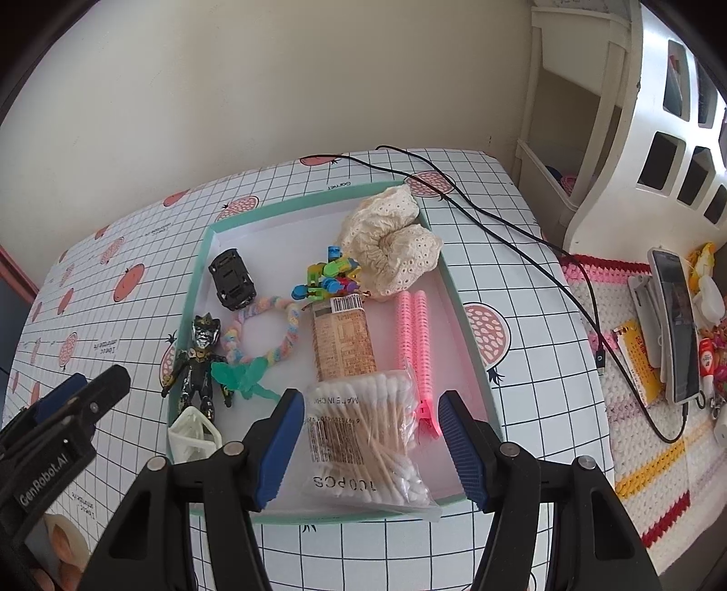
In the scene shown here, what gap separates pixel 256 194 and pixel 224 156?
20.1 centimetres

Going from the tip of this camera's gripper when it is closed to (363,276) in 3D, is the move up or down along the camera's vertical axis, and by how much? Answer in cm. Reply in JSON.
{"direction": "up", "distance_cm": 7.3}

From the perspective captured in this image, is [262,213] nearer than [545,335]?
No

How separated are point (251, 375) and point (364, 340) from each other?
78 millimetres

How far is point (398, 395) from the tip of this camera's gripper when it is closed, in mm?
16

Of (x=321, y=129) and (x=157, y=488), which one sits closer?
(x=157, y=488)

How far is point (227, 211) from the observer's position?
33.7 centimetres

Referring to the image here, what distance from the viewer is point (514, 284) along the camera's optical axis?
0.757 feet

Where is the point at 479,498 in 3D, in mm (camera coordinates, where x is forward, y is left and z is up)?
(64, -32, -51)

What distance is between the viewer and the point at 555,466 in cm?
6.4

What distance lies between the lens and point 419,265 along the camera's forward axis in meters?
0.198

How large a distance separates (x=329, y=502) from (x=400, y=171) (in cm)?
35.8

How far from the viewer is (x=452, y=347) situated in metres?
0.198

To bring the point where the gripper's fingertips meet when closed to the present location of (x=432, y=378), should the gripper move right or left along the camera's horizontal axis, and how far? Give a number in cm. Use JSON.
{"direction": "right", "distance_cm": 4.4}

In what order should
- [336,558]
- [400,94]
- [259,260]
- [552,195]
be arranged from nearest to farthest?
[336,558] < [259,260] < [552,195] < [400,94]

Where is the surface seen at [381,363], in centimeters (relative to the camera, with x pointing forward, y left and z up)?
(20.2, -0.9, -3.1)

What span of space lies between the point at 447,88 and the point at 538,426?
1.595ft

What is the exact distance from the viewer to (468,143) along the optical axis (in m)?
0.413

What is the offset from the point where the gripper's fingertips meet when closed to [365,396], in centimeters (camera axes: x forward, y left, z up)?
(0.6, 0.3, -0.1)

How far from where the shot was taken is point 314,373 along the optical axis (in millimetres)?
203

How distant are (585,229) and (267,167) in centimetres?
44.4

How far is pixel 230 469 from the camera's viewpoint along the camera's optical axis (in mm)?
64

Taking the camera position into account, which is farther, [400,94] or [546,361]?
[400,94]

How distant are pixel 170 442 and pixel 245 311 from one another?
5.19 inches

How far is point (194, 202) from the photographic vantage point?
14.63 inches

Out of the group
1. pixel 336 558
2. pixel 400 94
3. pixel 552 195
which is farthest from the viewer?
pixel 400 94

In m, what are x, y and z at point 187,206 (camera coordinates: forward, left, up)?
(0.370, 0.306, 0.193)
